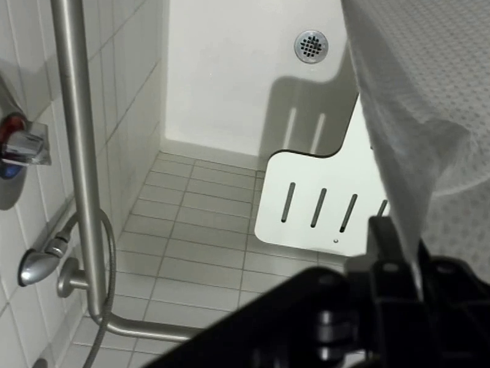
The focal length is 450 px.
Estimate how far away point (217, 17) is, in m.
1.458
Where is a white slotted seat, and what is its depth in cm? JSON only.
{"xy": [311, 206], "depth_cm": 131.7}
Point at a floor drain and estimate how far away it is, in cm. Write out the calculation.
Position in the image: (311, 46)
Opposite edges: (294, 47), (328, 47)
Size in pixels = 328 − 294 = 34 px
Real size ≈ 11.7 cm
Depth = focal length × real size ÷ size in pixels = 450 × 11.7 ÷ 34 = 154.9 cm
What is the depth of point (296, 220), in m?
1.356
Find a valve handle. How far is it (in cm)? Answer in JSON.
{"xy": [18, 147], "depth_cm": 58.9}
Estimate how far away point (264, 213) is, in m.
1.348
